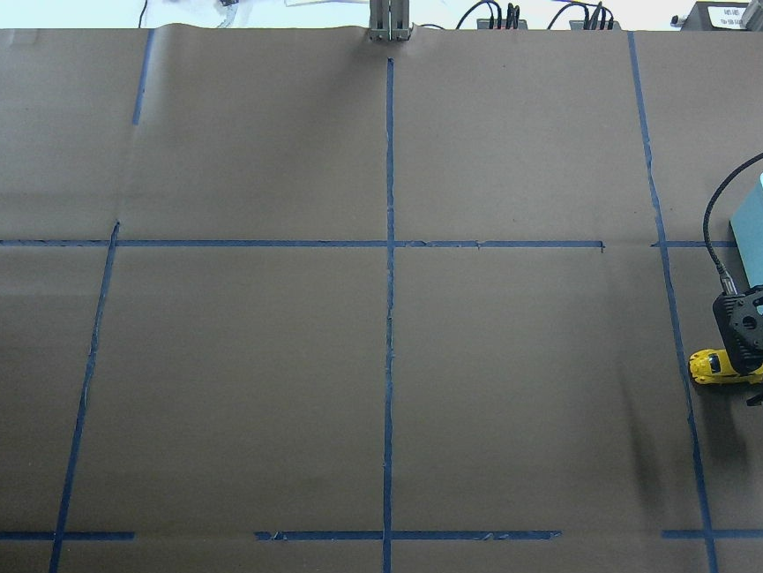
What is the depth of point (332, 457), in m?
0.789
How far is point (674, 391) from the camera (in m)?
0.827
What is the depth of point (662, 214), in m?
0.923
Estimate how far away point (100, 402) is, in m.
0.815
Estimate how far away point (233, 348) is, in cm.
83.9
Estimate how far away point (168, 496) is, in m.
0.768
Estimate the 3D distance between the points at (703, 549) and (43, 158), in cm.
107.3
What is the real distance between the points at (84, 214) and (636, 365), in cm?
81.7
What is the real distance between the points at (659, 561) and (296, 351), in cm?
52.8
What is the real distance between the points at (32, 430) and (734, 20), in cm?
129.3
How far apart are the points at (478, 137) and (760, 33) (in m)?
0.531
